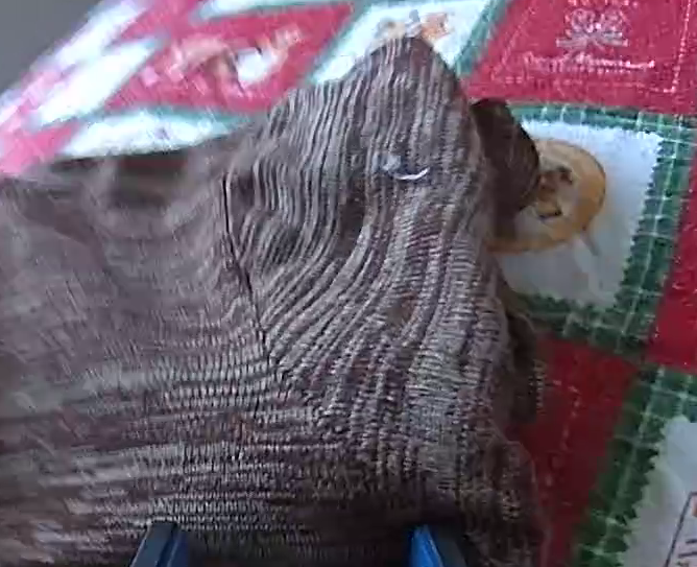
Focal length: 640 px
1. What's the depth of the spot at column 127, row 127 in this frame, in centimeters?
34.4 cm
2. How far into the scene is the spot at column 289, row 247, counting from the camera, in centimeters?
15.9 cm
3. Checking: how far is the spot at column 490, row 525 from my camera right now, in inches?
4.1 in
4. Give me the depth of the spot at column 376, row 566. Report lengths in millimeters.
109 mm
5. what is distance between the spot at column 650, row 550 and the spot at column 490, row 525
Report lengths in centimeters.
4.0 cm
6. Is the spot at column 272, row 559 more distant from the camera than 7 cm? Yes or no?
yes
